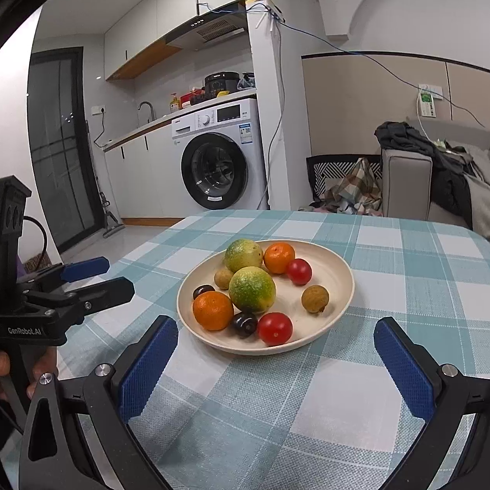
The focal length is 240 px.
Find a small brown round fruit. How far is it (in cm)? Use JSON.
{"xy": [315, 297], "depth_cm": 22.6}
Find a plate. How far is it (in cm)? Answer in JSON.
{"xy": [330, 271], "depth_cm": 28.8}
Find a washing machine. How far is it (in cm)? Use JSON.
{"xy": [218, 146], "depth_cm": 123.6}
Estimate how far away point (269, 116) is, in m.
1.091
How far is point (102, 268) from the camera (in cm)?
21.6
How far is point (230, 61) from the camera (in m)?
1.431
